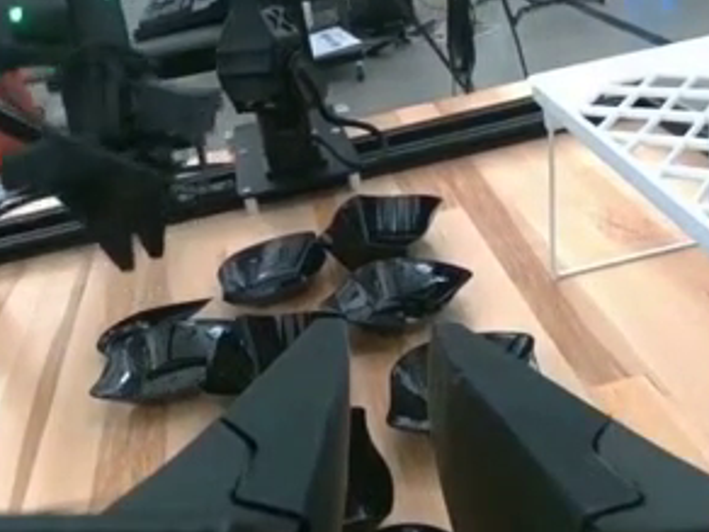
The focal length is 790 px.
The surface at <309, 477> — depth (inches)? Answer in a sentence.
The surface at <309, 477> sits about 2.6 inches away.
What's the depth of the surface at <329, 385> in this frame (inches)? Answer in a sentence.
I'd estimate 3.3 inches.
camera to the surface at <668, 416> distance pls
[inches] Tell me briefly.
Roughly 17.8 inches.
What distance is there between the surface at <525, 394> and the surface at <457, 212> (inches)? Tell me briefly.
Just about 24.4 inches.
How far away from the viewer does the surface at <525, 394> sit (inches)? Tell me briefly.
Somewhere near 3.3 inches.
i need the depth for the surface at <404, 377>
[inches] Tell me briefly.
Depth: 18.7 inches.
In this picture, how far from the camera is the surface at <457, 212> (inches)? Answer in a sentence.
The surface at <457, 212> sits about 27.4 inches away.
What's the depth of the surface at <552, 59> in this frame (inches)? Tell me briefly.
Maybe 125.9 inches.
